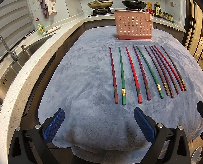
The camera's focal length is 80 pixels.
Input: Of pixel x=95, y=26 and pixel x=101, y=86, which is a longer way from the camera? Answer in a sentence.
Output: Of pixel x=95, y=26 and pixel x=101, y=86, the more distant from the viewpoint is pixel x=95, y=26.
Input: Of pixel x=126, y=137 and pixel x=42, y=100, which is a longer way from the camera? Answer in a sentence.
Output: Of pixel x=126, y=137 and pixel x=42, y=100, the more distant from the viewpoint is pixel x=42, y=100.
Input: Of the tabletop at pixel x=84, y=79 and pixel x=135, y=87, which is a longer way from the camera? Answer in a sentence.
Output: Of the tabletop at pixel x=84, y=79 and pixel x=135, y=87, the more distant from the viewpoint is the tabletop at pixel x=84, y=79.
